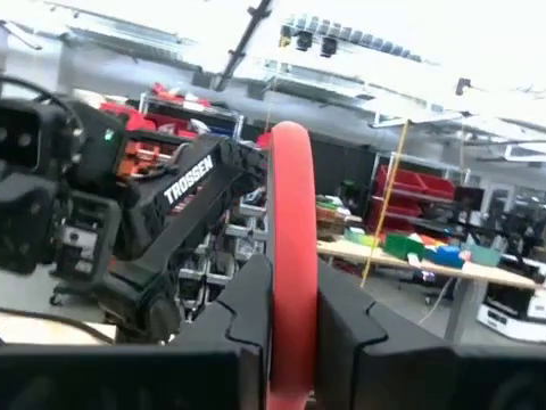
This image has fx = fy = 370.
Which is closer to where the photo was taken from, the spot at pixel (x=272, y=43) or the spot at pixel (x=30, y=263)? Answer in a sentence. The spot at pixel (x=30, y=263) sits closer.
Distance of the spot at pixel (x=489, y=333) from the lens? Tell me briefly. Estimated at 3.47 metres.
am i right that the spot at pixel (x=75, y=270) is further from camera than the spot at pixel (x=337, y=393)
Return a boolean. true
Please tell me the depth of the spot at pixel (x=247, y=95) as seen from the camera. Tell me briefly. Roughly 4.64 metres.
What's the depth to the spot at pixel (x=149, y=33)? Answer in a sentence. I'd say 4.43 metres.
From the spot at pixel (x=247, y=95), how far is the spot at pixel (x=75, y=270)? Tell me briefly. Around 4.64 metres.
